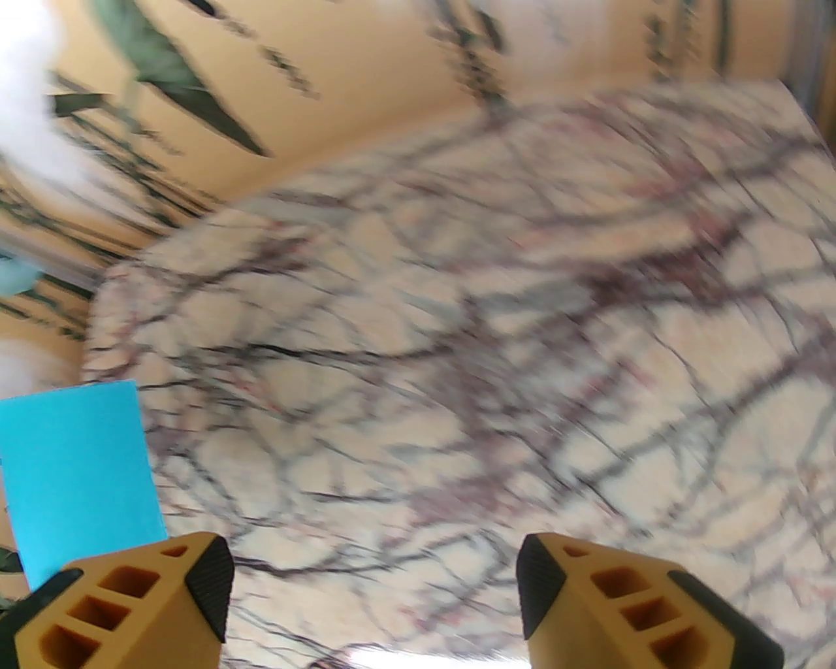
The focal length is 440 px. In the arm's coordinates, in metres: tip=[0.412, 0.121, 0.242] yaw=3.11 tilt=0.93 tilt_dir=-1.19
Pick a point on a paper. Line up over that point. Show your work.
Paper: pixel (78, 470)
Spot straight below the gripper: (540, 503)
Offset right in the image ≈ -0.183 m
Offset up in the image ≈ 0.013 m
Image right, in the arm's axes = (cos(yaw), sin(yaw)) = (cos(3.11), sin(3.11)) = (-1.000, 0.032)
Image up, in the arm's axes = (-sin(yaw), cos(yaw)) = (-0.032, -1.000)
Move = offset right · image right + offset up · image up = -0.183 · (-1.000, 0.032) + 0.013 · (-0.032, -1.000) = (0.183, -0.019) m
Goal = tip + move = (0.412, 0.121) + (0.183, -0.019) = (0.595, 0.102) m
Length of the move = √(0.183² + (-0.019)²) = 0.184 m
Already lined up (within 0.02 m)? 0.184 ≥ 0.02, so no
